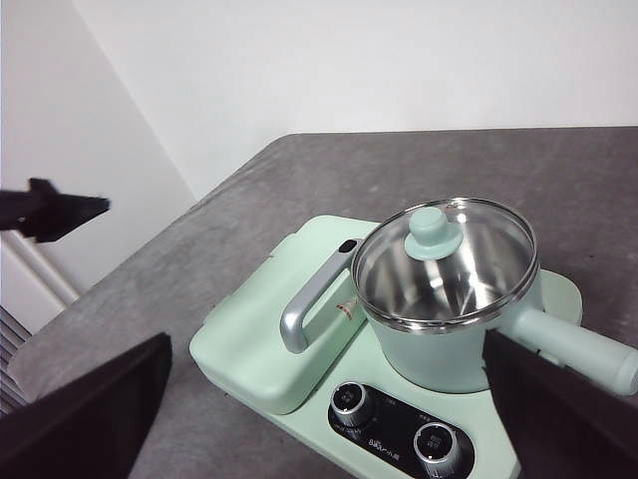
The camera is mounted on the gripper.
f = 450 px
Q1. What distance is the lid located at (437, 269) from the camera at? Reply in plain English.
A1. That's 403mm.

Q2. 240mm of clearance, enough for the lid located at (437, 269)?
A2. Yes

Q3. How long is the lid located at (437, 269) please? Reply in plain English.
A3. Approximately 154mm.

